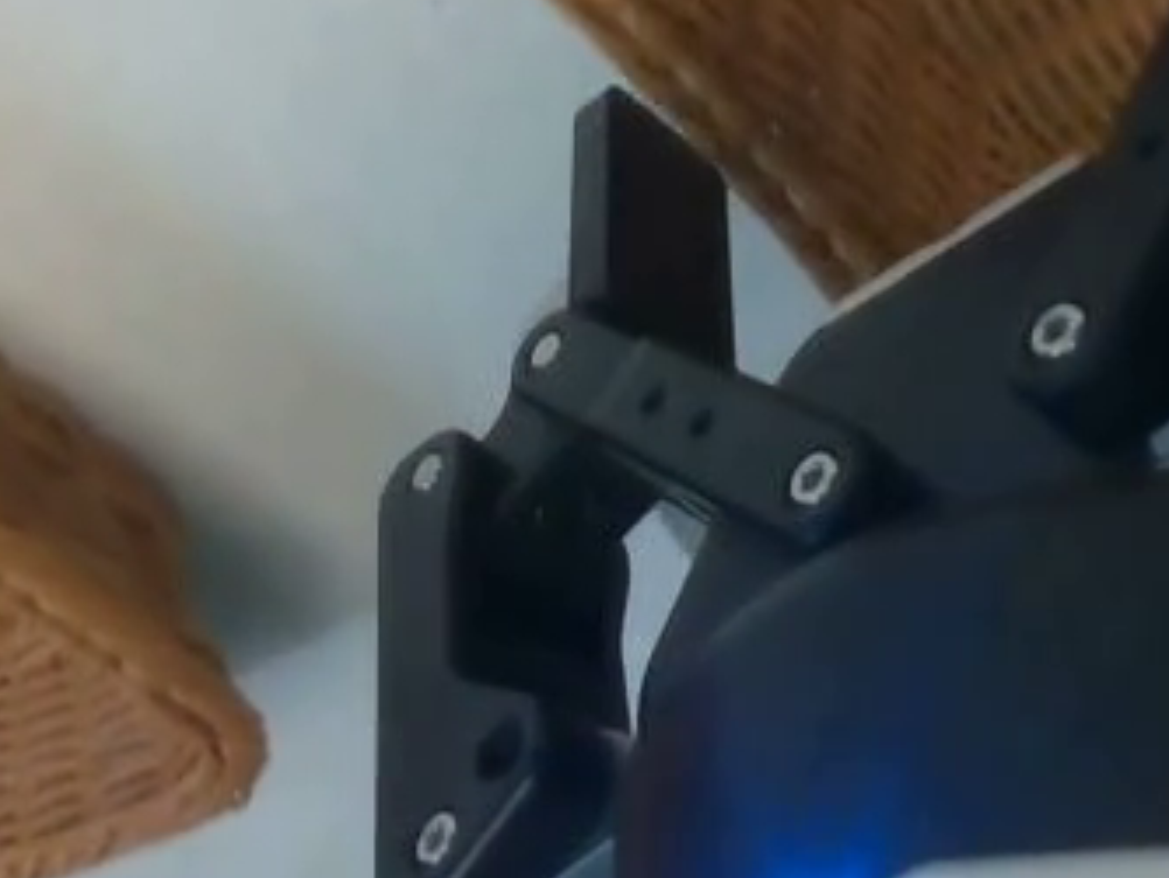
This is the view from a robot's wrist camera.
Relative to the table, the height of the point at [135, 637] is 0.063 m.
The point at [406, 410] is 0.000 m above the table.
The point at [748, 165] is 0.065 m above the table.
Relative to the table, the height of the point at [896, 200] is 0.051 m.
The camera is 0.313 m above the table.
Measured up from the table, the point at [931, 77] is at 0.021 m.
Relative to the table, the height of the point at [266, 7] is 0.000 m.
